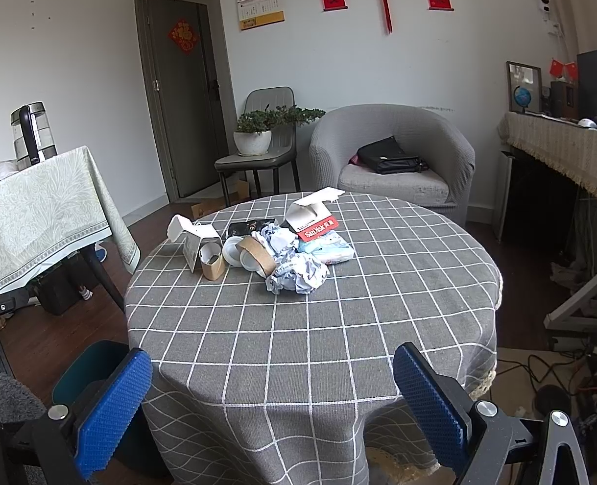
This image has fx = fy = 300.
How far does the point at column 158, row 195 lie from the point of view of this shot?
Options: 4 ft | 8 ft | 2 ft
8 ft
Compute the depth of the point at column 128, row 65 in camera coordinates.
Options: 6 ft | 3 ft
6 ft
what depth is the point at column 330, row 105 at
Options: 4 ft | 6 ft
6 ft
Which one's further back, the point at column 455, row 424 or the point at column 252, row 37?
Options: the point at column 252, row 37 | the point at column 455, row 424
the point at column 252, row 37
